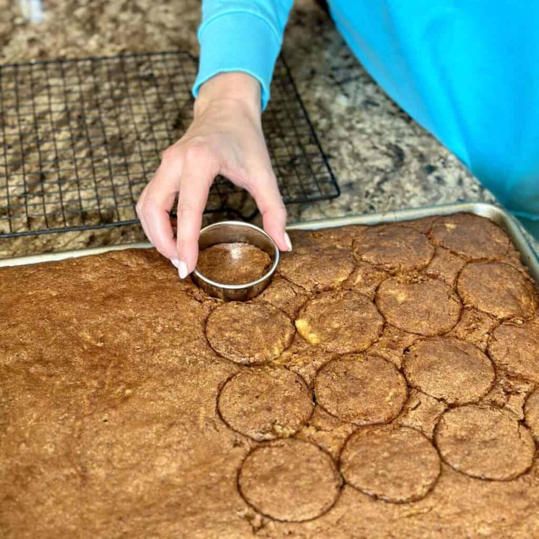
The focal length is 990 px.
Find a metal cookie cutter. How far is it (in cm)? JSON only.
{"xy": [233, 237], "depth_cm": 77.8}
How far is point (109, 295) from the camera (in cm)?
73.8
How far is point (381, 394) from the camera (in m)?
0.696
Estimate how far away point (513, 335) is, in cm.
73.5
